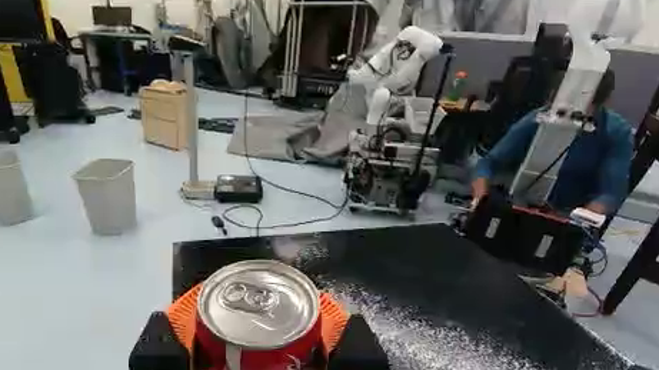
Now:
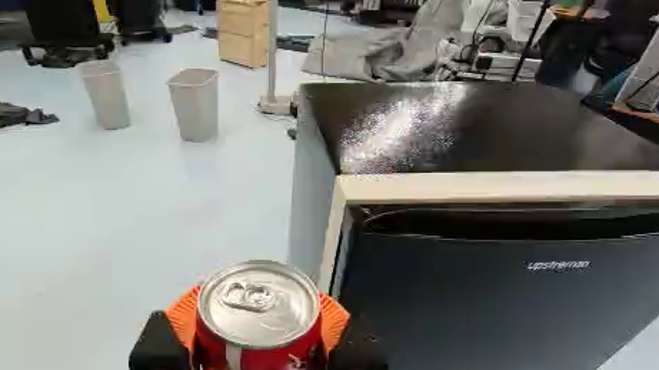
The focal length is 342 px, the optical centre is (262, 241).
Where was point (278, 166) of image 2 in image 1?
hidden
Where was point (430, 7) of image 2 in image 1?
[339, 100]
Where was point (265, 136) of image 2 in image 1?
[188, 223]
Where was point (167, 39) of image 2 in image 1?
[90, 120]
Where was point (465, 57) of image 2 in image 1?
[373, 146]
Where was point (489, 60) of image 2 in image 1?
[395, 149]
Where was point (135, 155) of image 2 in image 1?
[34, 255]
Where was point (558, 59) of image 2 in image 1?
[452, 145]
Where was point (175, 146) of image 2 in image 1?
[84, 239]
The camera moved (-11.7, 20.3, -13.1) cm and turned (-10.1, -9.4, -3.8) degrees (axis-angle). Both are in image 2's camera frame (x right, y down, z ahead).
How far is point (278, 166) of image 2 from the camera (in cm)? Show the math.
In image 1: hidden, so can't triangulate
Estimated depth ≈ 204.1 cm
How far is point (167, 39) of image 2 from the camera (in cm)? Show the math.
In image 1: (90, 120)
Lens distortion: small
Without the rotation = (90, 120) rotated by (10.1, 9.4, 3.8) degrees = (155, 48)
Disparity in x = 155 − 167 = -12 px
Pixels from centre = 155 − 262 = -107 px
Depth = (focal length × move right − pixels from centre × move ahead) / disparity = (342 × (-11.7) − (-107) × (-13.1)) / (-12) = (-4001.4 − 1401.7) / (-12) = -5403.1 / (-12) = 450.3 cm
